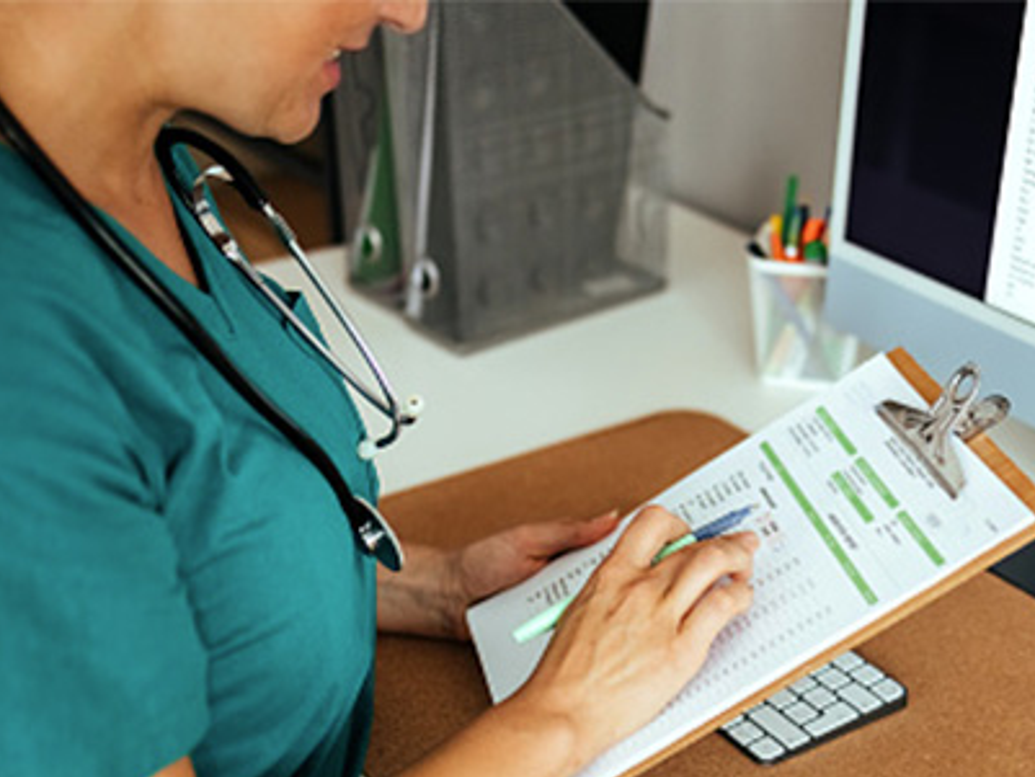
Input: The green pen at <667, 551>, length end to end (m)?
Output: 0.14 metres
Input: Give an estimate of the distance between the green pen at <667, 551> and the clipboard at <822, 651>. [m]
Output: 0.12 metres
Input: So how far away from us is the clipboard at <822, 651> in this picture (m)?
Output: 1.23 metres
